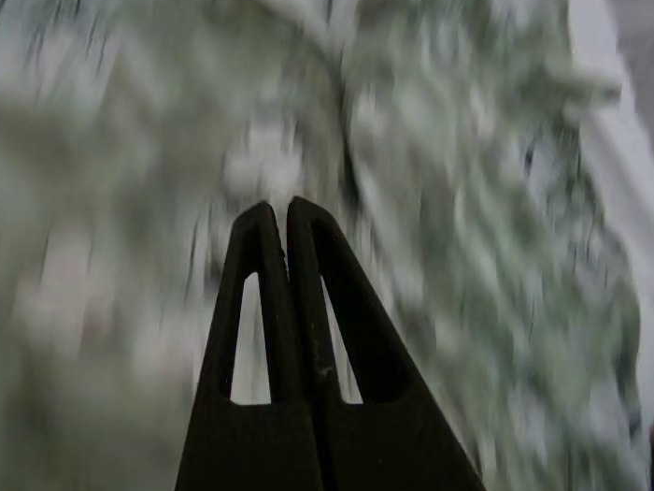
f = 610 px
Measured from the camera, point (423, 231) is 37.2 cm away.
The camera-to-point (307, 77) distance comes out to 34.3 cm.
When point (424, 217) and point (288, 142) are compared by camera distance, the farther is point (424, 217).
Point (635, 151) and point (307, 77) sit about 33.0 cm from each other.
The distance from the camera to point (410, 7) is 40.8 cm.
